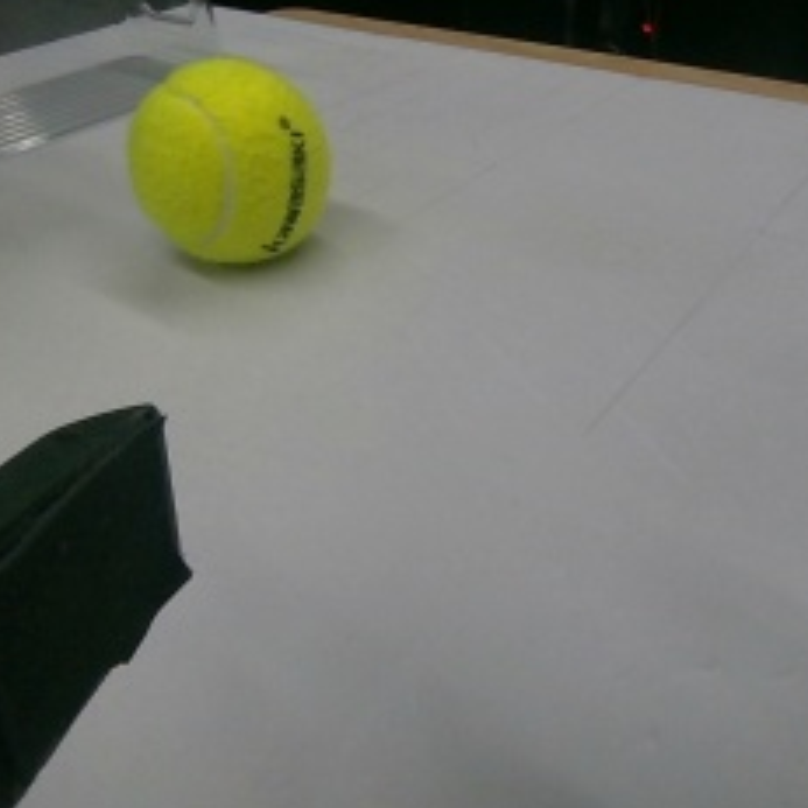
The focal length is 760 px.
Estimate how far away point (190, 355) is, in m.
0.229
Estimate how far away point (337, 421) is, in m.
0.204
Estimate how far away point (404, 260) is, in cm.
27.0
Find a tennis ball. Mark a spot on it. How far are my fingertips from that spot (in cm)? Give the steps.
Where the fingertips would meet: pixel (540, 467), depth ≈ 11.2 cm
Tennis ball: pixel (229, 141), depth ≈ 22.9 cm
Forward = object depth - fingertip depth = 22.9 - 11.2 = 11.7 cm
Right of the fingertips ≈ -8.5 cm
Down from the fingertips ≈ -9.0 cm
Total distance = sqrt(forward^2 + right^2 + down^2) = sqrt(11.7^2 + (-8.5)^2 + (-9.0)^2) = 17.0 cm
